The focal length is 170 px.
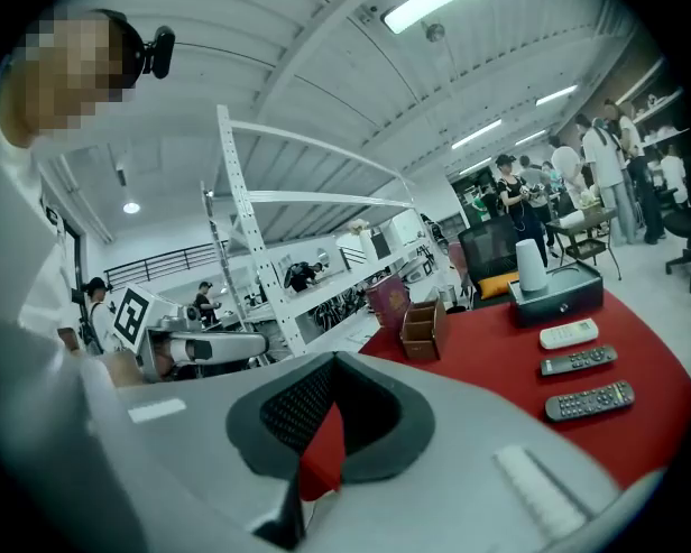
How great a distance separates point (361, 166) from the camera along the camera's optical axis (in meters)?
1.359

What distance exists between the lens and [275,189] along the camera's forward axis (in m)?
1.194

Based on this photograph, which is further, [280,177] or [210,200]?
[280,177]

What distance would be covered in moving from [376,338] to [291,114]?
230.5 centimetres

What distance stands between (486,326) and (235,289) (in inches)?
46.01

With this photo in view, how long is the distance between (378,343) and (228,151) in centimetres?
94.0

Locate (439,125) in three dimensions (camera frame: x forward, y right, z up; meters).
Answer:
(2.322, 1.825, 2.842)

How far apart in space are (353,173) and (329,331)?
55.55 inches

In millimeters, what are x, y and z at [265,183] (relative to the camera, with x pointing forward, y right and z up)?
(1066, -584, 681)

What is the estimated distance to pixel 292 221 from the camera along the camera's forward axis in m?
0.952

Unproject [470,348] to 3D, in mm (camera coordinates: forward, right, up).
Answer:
(371, 324, -188)

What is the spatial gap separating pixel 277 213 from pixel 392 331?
71.9cm

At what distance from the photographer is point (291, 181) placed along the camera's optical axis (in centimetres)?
118.5

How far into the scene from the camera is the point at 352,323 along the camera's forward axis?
124.9 cm

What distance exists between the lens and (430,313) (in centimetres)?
47.1

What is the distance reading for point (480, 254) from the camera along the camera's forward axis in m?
1.200

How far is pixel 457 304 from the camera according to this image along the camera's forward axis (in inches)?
82.61

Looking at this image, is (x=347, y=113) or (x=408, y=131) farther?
(x=408, y=131)

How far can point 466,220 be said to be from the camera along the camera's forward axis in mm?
4129

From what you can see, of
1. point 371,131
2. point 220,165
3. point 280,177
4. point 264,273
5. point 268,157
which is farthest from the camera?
point 371,131

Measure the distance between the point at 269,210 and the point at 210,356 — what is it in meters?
0.693

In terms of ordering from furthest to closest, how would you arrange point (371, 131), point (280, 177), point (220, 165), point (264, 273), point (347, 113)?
point (371, 131) > point (347, 113) > point (280, 177) > point (220, 165) > point (264, 273)

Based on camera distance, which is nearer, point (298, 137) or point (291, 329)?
point (291, 329)
